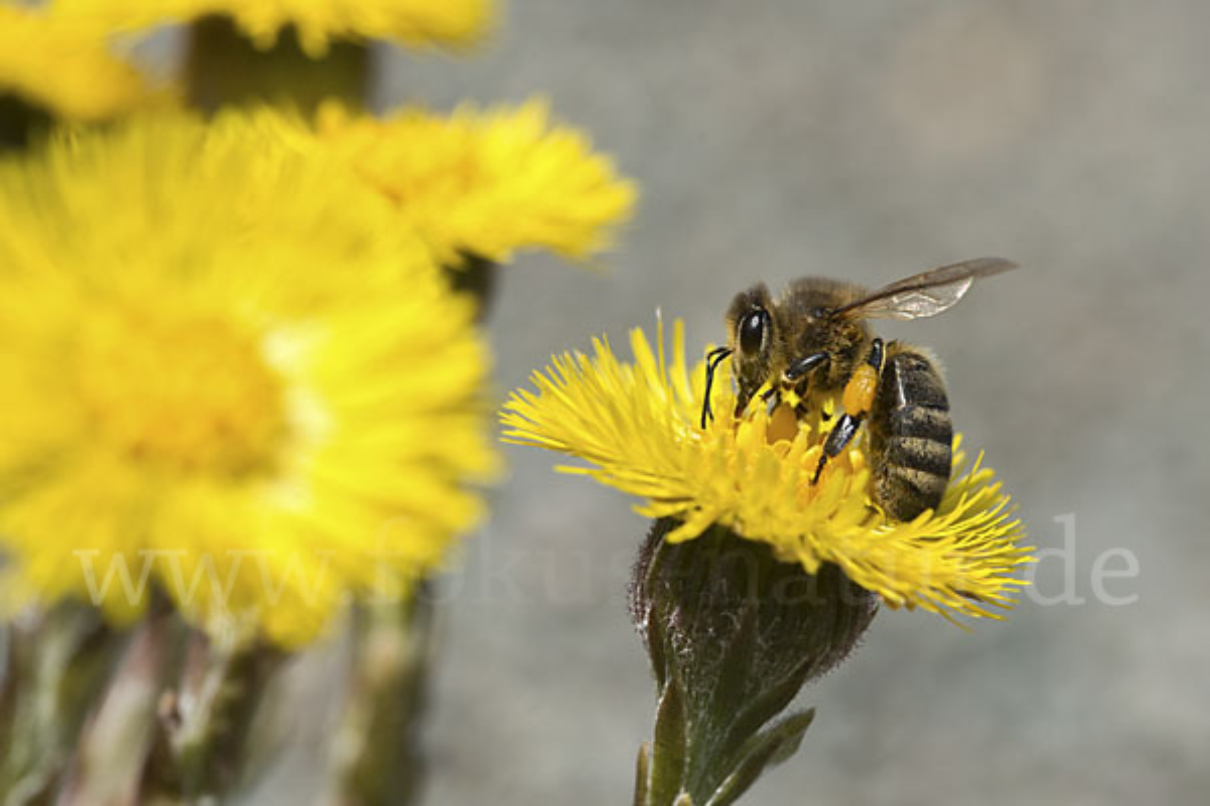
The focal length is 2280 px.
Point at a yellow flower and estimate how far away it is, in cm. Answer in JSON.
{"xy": [765, 480], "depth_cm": 10.1}
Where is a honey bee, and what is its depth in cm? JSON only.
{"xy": [856, 371], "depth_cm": 11.9}
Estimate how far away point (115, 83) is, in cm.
14.0
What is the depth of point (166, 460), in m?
0.093
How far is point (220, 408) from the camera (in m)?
0.096
